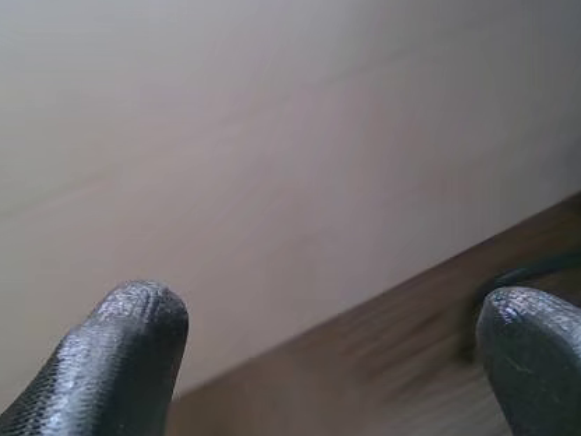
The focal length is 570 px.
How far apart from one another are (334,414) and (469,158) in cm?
49.5

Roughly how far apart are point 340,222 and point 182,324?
2.799ft

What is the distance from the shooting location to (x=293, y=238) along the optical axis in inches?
36.34

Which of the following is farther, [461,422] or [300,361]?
[300,361]

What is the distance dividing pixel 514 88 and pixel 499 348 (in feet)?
3.037

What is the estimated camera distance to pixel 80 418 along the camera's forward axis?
0.062 m

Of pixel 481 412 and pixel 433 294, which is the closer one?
pixel 481 412

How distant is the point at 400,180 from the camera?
37.26 inches

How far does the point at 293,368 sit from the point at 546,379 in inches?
37.04

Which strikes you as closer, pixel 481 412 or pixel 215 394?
pixel 481 412

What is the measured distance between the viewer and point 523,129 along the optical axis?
0.994 m

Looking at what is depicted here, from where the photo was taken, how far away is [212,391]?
98.9 cm

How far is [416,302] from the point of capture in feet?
3.358

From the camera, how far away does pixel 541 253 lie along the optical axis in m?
1.036

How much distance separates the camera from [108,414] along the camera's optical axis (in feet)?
0.213

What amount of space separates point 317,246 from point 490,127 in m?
0.356

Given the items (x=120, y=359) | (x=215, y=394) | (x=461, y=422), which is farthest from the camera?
(x=215, y=394)

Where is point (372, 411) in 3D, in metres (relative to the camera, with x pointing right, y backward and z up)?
(0.133, -0.902, -0.317)

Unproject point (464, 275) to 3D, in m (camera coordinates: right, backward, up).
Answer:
(0.324, -1.041, -0.109)

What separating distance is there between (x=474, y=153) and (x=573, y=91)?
0.208 metres

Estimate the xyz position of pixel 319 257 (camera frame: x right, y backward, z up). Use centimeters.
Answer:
(5.0, -97.8, -7.1)

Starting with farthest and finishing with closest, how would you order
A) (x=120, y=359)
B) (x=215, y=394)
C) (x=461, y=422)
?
(x=215, y=394) → (x=461, y=422) → (x=120, y=359)

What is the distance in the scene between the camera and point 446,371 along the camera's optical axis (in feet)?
3.003
